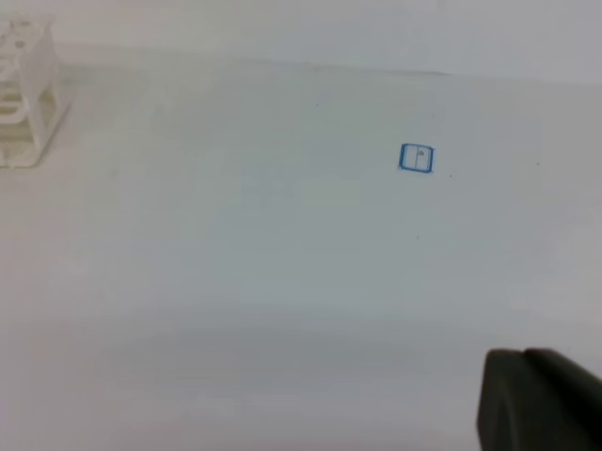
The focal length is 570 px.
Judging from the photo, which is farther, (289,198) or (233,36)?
(233,36)

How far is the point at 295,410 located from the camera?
9.00 inches

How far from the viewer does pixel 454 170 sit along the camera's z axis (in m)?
0.361

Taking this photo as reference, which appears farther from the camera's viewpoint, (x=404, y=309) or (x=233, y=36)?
(x=233, y=36)

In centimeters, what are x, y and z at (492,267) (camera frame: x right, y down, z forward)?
(10.5, 1.3, 30.0)

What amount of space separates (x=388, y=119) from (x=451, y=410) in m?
0.223

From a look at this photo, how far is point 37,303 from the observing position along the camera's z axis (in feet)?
0.835

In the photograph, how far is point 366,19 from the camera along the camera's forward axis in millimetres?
426

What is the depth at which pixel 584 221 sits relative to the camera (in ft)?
1.103

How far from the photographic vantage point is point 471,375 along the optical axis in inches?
9.83

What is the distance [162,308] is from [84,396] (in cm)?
5.1

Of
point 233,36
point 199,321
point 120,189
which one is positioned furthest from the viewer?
point 233,36

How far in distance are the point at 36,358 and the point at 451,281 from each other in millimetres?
195

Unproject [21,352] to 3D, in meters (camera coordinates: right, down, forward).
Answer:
(-0.110, 0.045, 0.235)

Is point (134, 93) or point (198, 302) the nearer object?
point (198, 302)

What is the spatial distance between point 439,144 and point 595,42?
164 millimetres

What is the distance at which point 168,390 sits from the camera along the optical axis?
0.752 ft

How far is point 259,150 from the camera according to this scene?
356 mm

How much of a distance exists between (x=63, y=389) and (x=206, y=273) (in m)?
0.082

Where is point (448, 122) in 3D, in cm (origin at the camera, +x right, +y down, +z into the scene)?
(11.0, -8.4, 40.2)

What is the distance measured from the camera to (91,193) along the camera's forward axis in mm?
311

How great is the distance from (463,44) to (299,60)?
12.4 centimetres

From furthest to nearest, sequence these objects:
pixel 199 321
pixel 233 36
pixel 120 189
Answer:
pixel 233 36
pixel 120 189
pixel 199 321
